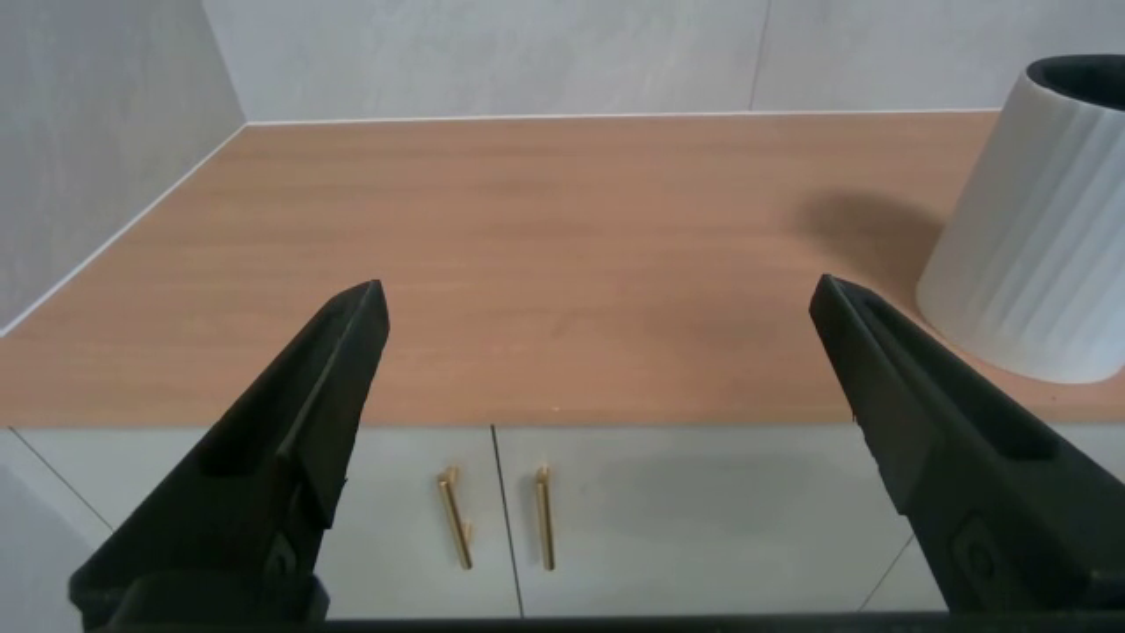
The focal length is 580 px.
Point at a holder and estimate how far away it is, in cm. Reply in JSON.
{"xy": [1037, 229], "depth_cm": 39.8}
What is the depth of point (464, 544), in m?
0.537
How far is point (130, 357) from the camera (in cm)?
48.4
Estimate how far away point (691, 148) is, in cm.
81.1
